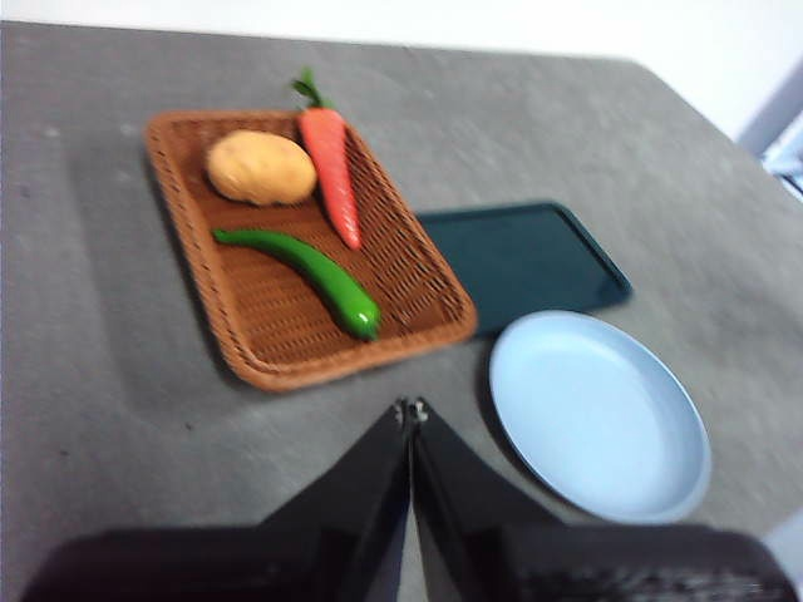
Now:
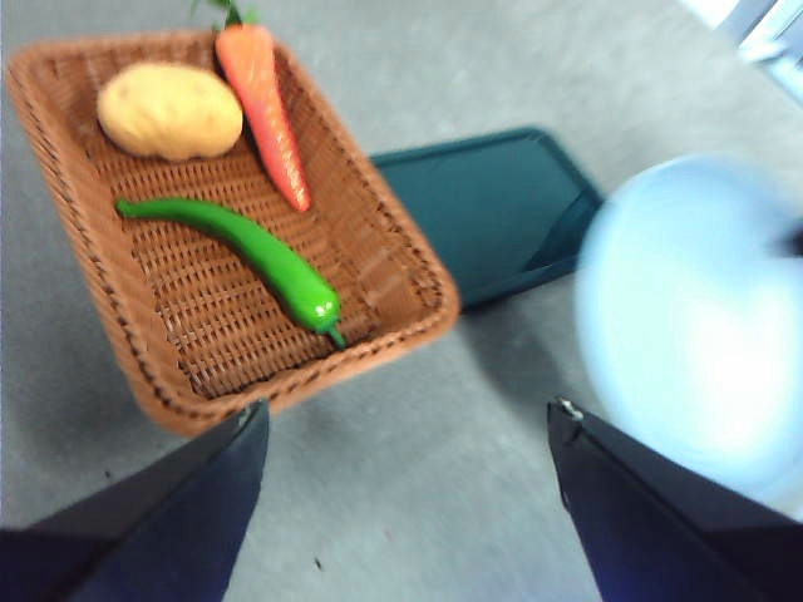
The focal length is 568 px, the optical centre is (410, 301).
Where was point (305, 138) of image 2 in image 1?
[362, 193]
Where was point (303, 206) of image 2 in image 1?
[355, 245]
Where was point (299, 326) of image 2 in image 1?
[345, 332]
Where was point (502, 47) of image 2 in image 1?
[528, 141]
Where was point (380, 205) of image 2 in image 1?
[418, 241]
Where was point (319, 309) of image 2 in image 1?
[362, 316]
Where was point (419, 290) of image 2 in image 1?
[444, 306]
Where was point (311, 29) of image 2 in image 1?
[371, 120]
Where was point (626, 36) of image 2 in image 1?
[640, 138]
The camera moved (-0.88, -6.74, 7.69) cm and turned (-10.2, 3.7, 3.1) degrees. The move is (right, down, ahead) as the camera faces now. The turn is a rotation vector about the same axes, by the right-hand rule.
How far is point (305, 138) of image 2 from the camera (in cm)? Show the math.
Match in image 1: (362, 193)
Lens distortion: small
Corrected for the turn = (362, 193) rotated by (10.2, -3.7, -3.1) degrees = (312, 86)
Shift in y = 86 - 138 = -52 px
Pixels from centre = 86 - 301 = -215 px
Depth = (focal length · move down - pixels from centre · move ahead) / shift = (568 · (-6.74) - (-215) · 7.69) / (-52) = (-3828.32 - (-1653.35)) / (-52) = -2174.97 / (-52) = 41.8 cm
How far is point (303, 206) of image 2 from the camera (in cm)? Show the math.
Match in image 1: (355, 245)
Lens distortion: small
Corrected for the turn = (355, 245) rotated by (10.2, -3.7, -3.1) degrees = (309, 143)
Shift in y = 143 - 206 = -63 px
Pixels from centre = 143 - 301 = -158 px
Depth = (focal length · move down - pixels from centre · move ahead) / shift = (568 · (-6.74) - (-158) · 7.69) / (-63) = (-3828.32 - (-1215.02)) / (-63) = -2613.3 / (-63) = 41.5 cm
